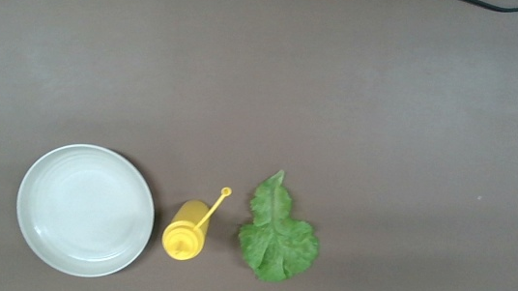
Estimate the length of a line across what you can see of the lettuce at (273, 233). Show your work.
Physical size ≈ 14.0 cm
Edges: (254, 196), (294, 274)
Apparent size = √((294 − 254)² + (274 − 196)²) = 88 px
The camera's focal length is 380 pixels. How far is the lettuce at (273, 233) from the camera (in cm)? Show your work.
Distance from the camera = focal length × physical size ÷ apparent size = 380 × 14.0 ÷ 88 = 60.5 cm
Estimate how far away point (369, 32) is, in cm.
53.3
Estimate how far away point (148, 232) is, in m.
0.555
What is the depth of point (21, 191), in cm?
54.1
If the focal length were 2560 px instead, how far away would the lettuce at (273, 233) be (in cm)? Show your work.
Distance from the camera = focal length × physical size ÷ apparent size = 2560 × 14.0 ÷ 88 = 407.3 cm
